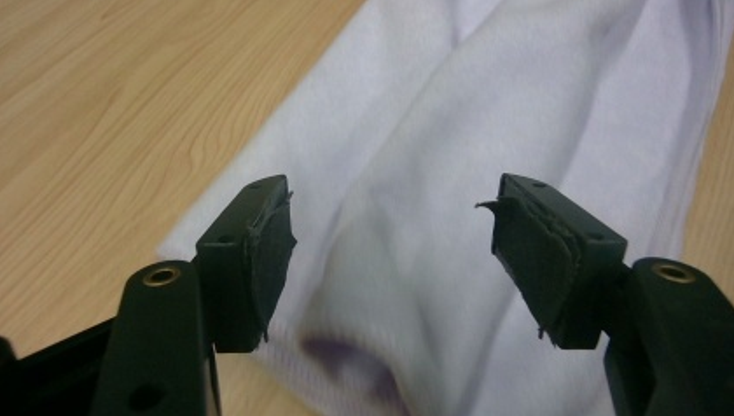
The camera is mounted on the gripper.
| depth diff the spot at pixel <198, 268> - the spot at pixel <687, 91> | -0.131 m |
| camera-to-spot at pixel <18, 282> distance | 0.173 m |
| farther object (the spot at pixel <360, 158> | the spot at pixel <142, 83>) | The spot at pixel <142, 83> |
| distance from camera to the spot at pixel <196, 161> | 0.198 m |
